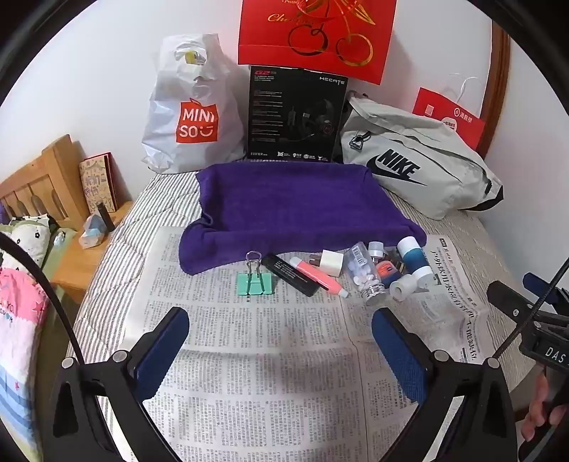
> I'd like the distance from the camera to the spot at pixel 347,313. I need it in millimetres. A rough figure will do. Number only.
253
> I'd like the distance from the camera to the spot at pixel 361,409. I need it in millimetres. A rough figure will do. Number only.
167
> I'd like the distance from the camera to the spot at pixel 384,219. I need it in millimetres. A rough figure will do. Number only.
374
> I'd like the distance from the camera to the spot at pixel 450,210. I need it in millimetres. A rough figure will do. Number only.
391
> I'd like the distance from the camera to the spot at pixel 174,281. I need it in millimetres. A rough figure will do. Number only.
262
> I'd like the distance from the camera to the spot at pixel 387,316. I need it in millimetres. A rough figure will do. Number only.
93
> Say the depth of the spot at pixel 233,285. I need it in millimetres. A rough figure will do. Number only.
270
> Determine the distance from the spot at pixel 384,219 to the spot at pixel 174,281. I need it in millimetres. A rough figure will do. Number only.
366
